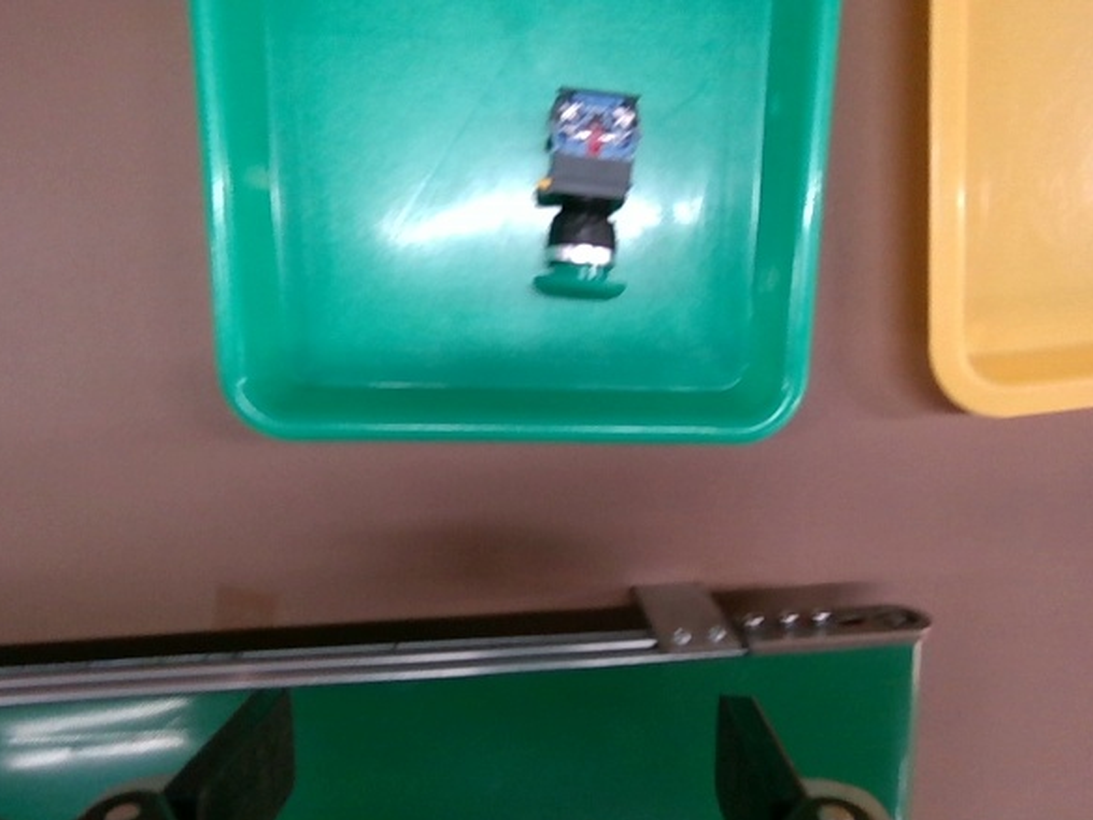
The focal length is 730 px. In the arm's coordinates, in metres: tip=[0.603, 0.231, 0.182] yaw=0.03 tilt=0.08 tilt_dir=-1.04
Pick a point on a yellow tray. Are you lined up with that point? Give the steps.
Yellow tray: at (1043, 83)
Going straight down, the gripper lands at: (518, 504)
Error right in the picture ≈ 0.235 m
Error up in the picture ≈ 0.186 m
Picture right, in the arm's axes = (cos(yaw), sin(yaw)) = (cos(0.03), sin(0.03)) = (1.000, 0.030)
Picture up, in the arm's axes = (-sin(yaw), cos(yaw)) = (-0.030, 1.000)
Move = error right × picture right + error up × picture up = 0.235 × (1.000, 0.030) + 0.186 × (-0.030, 1.000) = (0.229, 0.193) m
Target = tip + move = (0.603, 0.231) + (0.229, 0.193) = (0.832, 0.424) m
Distance to move = √(0.229² + 0.193²) = 0.299 m
Lined up (within 0.02 m)? 0.299 ≥ 0.02, so no
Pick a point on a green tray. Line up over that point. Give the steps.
Green tray: at (374, 129)
Going straight down, the gripper lands at: (518, 504)
Error right in the picture ≈ -0.057 m
Error up in the picture ≈ 0.169 m
Picture right, in the arm's axes = (cos(yaw), sin(yaw)) = (cos(0.03), sin(0.03)) = (1.000, 0.030)
Picture up, in the arm's axes = (-sin(yaw), cos(yaw)) = (-0.030, 1.000)
Move = error right × picture right + error up × picture up = -0.057 × (1.000, 0.030) + 0.169 × (-0.030, 1.000) = (-0.062, 0.167) m
Target = tip + move = (0.603, 0.231) + (-0.062, 0.167) = (0.541, 0.398) m
Distance to move = √((-0.062)² + 0.167²) = 0.178 m
Lined up before the move (within 0.02 m)? 0.178 ≥ 0.02, so no
